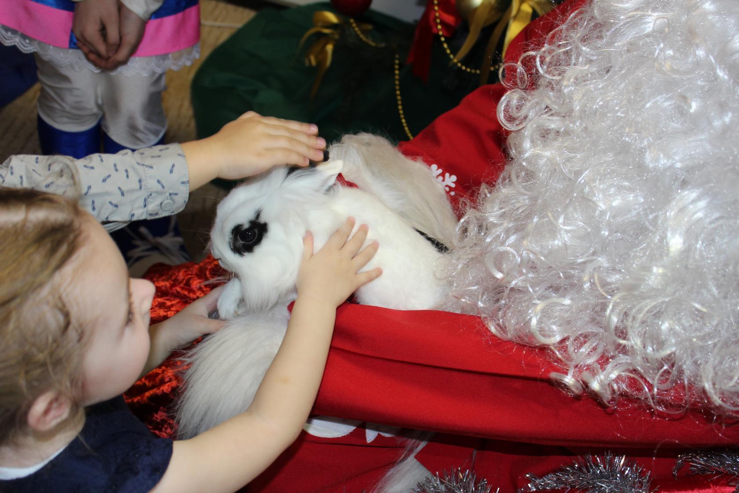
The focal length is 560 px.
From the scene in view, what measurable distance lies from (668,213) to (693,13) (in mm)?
185

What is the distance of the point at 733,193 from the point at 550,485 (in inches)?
13.3

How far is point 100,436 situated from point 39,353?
141 mm

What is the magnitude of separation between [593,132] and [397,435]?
1.34 feet

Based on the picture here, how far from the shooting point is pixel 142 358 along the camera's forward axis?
520 mm

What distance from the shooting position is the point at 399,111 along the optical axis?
1567mm

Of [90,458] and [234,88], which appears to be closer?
[90,458]

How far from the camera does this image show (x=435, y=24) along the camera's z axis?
1.38 m

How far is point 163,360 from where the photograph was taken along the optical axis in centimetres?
75

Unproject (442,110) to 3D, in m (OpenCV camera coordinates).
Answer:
(0.20, -0.38, 1.54)

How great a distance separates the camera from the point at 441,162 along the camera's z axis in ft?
2.68

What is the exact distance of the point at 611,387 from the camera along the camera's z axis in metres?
0.48

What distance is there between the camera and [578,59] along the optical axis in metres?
0.58

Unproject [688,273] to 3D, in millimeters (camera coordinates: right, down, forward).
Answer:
(258, 22, 450)

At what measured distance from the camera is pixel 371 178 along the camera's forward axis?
66 cm

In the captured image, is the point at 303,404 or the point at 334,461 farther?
the point at 334,461

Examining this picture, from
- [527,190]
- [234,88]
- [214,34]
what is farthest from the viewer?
[214,34]

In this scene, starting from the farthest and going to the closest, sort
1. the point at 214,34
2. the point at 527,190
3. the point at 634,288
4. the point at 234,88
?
the point at 214,34 > the point at 234,88 > the point at 527,190 > the point at 634,288

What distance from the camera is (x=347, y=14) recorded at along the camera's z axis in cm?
154

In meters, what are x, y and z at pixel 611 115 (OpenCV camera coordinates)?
(0.23, -0.12, 0.52)

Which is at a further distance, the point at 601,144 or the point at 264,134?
the point at 264,134

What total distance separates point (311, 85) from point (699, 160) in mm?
1340

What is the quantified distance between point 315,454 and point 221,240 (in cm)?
28
